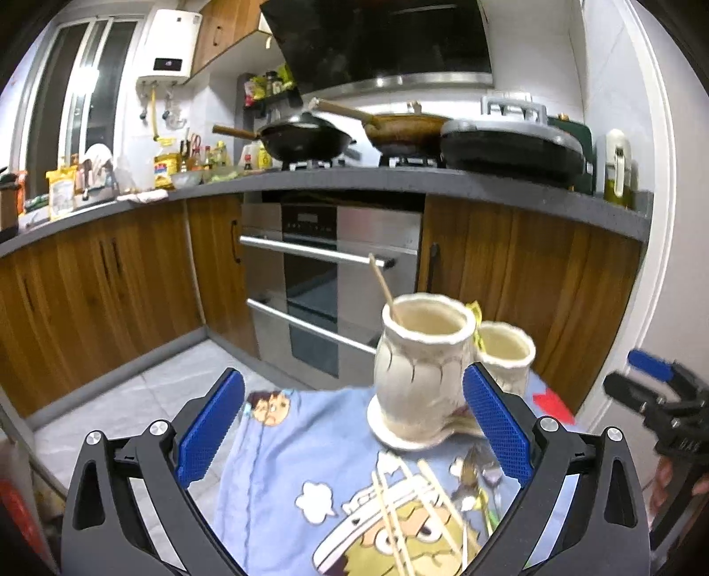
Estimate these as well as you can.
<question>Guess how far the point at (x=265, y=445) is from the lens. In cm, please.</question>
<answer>Depth: 25.0 cm.</answer>
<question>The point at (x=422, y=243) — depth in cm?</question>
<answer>Looks like 51.5 cm.</answer>
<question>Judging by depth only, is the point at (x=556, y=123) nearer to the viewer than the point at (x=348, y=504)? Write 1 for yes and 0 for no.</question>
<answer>0</answer>
